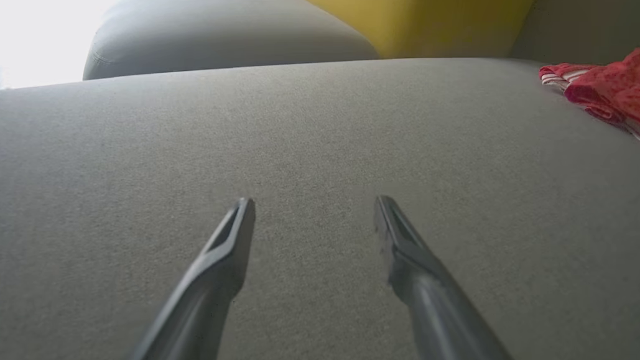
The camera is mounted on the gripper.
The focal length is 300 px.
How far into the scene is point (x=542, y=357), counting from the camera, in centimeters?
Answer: The depth of point (x=542, y=357) is 13.8 cm.
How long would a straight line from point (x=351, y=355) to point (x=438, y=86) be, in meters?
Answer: As the crow flies, point (x=351, y=355) to point (x=438, y=86) is 0.313 m.
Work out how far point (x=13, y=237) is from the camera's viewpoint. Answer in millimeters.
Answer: The distance between the lens and point (x=13, y=237) is 144 mm.
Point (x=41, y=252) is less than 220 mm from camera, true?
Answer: yes
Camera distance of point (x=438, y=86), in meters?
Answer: Point (x=438, y=86) is at a depth of 0.350 m.
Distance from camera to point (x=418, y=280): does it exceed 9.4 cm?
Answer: no
